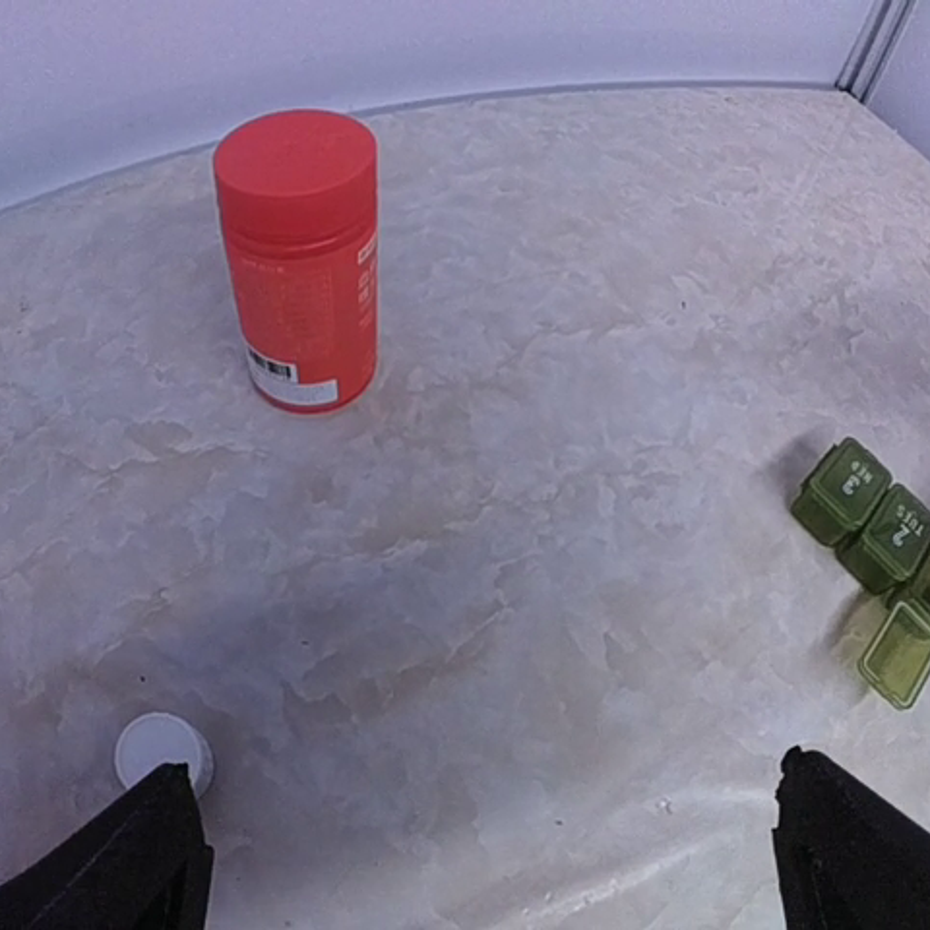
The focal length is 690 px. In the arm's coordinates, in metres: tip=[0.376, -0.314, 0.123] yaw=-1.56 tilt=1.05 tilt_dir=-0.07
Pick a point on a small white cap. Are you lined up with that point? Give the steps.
Small white cap: at (157, 737)
Going straight down, the gripper lands at: (439, 838)
Offset right in the picture ≈ -0.088 m
Offset up in the picture ≈ 0.024 m
Picture right, in the arm's axes = (cos(yaw), sin(yaw)) = (cos(-1.56), sin(-1.56)) = (0.011, -1.000)
Picture up, in the arm's axes = (-sin(yaw), cos(yaw)) = (1.000, 0.011)
Move = offset right × picture right + offset up × picture up = -0.088 × (0.011, -1.000) + 0.024 × (1.000, 0.011) = (0.023, 0.088) m
Goal = tip + move = (0.376, -0.314) + (0.023, 0.088) = (0.399, -0.226) m
Distance to move = √(0.023² + 0.088²) = 0.091 m
Lined up (within 0.02 m)? 0.091 ≥ 0.02, so no
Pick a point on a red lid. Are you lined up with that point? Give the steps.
Red lid: at (295, 169)
Going straight down, the gripper lands at: (439, 838)
Offset right in the picture ≈ -0.053 m
Offset up in the picture ≈ 0.166 m
Picture right, in the arm's axes = (cos(yaw), sin(yaw)) = (cos(-1.56), sin(-1.56)) = (0.011, -1.000)
Picture up, in the arm's axes = (-sin(yaw), cos(yaw)) = (1.000, 0.011)
Move = offset right × picture right + offset up × picture up = -0.053 × (0.011, -1.000) + 0.166 × (1.000, 0.011) = (0.165, 0.055) m
Goal = tip + move = (0.376, -0.314) + (0.165, 0.055) = (0.541, -0.259) m
Distance to move = √(0.165² + 0.055²) = 0.174 m
Lined up (within 0.02 m)? 0.174 ≥ 0.02, so no
